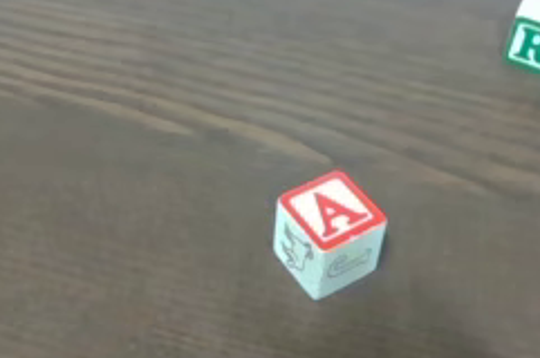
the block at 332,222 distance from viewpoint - 0.26 meters
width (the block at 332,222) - 0.04 meters
